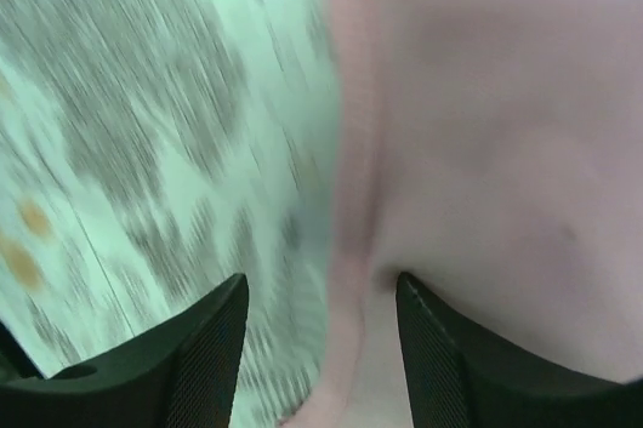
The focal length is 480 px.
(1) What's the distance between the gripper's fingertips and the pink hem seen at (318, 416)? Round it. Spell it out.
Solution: eight centimetres
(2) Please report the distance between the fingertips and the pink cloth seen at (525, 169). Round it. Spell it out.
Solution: seven centimetres
